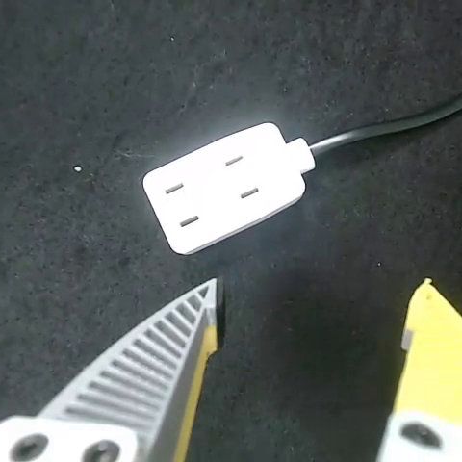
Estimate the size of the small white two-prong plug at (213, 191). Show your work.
Physical size ~ 5.6 cm
Edge pixels: (158, 218), (308, 148)
Size in pixels = sqrt((308 - 158)**2 + (218 - 148)**2) = 166 px
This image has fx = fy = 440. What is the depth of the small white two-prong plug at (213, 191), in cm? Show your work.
Depth = focal length * physical size / size in pixels = 440 * 5.6 / 166 = 14.8 cm
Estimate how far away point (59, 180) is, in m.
0.162
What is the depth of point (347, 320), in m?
0.159
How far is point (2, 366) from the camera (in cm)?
15.9
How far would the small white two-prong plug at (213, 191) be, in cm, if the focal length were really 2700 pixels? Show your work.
Depth = focal length * physical size / size in pixels = 2700 * 5.6 / 166 = 91.1 cm
